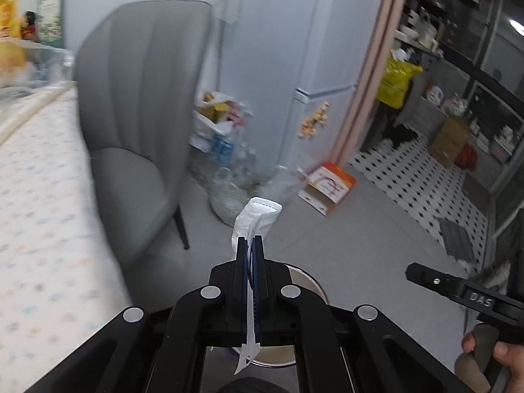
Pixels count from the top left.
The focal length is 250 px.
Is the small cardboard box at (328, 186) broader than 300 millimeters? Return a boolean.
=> false
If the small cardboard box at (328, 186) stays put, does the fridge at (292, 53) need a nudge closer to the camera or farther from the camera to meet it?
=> farther
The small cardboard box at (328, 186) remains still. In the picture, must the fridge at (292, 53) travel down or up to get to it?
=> down
